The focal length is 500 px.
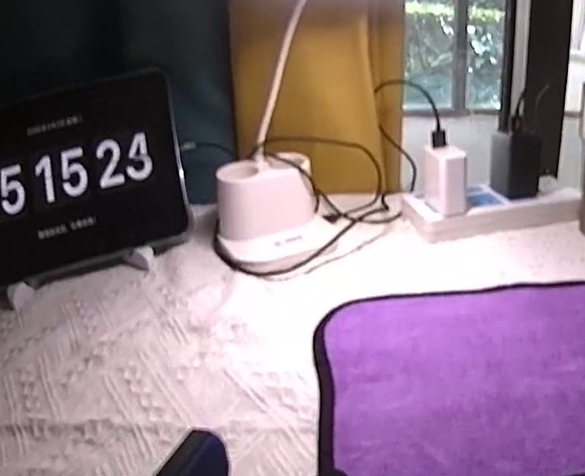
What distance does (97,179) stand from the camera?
46.3cm

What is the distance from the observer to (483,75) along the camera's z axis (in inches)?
75.53

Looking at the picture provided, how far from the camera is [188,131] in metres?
0.519

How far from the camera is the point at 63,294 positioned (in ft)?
1.409

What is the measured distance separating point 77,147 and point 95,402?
0.870ft

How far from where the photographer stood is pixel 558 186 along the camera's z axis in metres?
0.485

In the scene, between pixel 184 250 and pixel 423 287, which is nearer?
pixel 423 287

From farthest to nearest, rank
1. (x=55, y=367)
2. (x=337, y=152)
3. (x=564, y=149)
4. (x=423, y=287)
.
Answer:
(x=564, y=149) > (x=337, y=152) > (x=423, y=287) > (x=55, y=367)

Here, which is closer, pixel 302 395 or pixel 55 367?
pixel 302 395

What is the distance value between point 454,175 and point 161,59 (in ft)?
1.040

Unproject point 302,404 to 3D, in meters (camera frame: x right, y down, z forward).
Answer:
(0.003, 0.095, 0.278)

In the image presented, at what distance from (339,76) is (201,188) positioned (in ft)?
0.643

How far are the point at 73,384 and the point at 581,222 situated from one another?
0.469m

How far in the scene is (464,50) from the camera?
189.9cm

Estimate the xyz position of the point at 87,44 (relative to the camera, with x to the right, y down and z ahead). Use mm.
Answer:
(-229, -205, 478)

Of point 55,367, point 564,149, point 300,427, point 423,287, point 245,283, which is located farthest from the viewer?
point 564,149

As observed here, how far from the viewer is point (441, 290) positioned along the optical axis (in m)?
0.374

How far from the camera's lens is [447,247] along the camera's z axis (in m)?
0.438

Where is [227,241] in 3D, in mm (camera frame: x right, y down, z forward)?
(-62, 2, 473)

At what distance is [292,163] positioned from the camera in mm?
462

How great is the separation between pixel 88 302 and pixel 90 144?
154 mm

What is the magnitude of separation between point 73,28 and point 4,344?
0.314 metres

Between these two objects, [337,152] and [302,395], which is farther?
[337,152]
